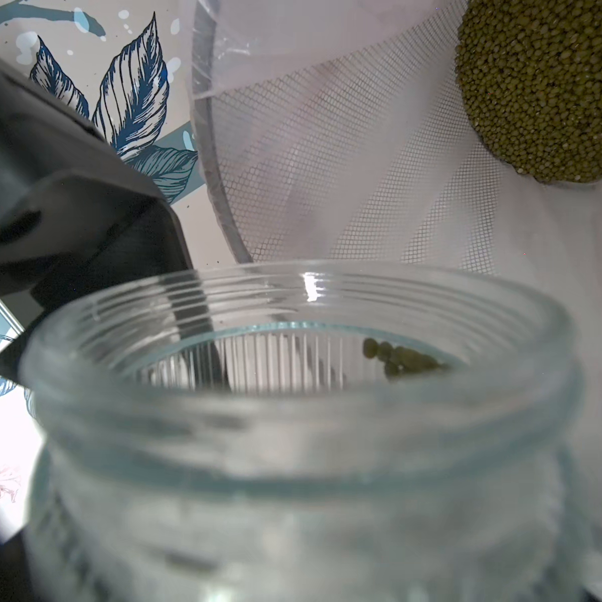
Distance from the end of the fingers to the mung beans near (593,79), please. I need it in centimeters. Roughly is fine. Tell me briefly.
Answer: Estimated at 31 cm.
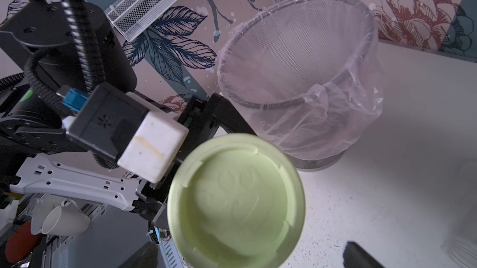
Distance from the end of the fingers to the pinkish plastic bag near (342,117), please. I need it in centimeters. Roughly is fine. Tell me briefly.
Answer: Estimated at 23 cm.
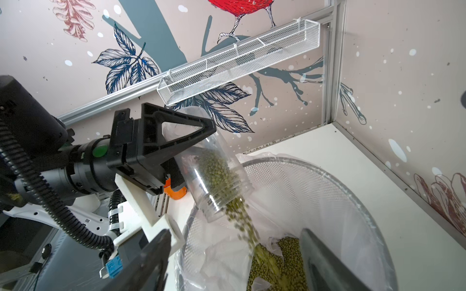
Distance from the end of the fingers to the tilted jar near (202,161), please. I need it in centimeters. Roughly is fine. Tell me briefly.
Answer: Estimated at 9 cm.
